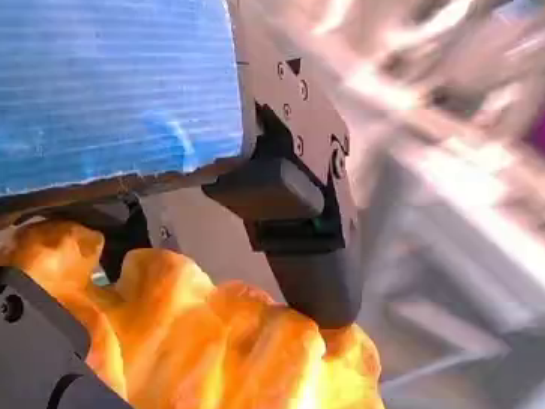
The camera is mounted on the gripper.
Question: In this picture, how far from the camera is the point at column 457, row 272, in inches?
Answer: 48.8 inches

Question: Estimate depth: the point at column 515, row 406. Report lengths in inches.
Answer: 47.2 inches

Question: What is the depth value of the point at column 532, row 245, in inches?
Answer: 47.6 inches

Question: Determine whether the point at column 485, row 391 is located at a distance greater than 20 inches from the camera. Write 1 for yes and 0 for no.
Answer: 1

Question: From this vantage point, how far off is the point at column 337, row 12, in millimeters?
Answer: 2889 millimeters

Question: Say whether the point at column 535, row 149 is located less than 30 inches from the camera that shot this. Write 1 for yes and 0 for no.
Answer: 0

